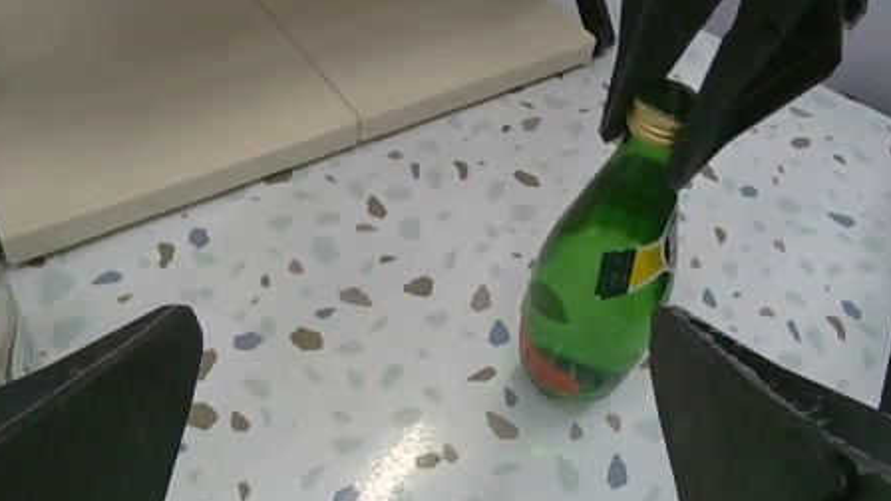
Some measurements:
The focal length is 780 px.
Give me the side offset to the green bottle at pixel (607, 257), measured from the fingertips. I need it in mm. Estimate: 72 mm right.
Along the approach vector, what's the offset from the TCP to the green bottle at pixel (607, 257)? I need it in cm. Looks like 12.7 cm.
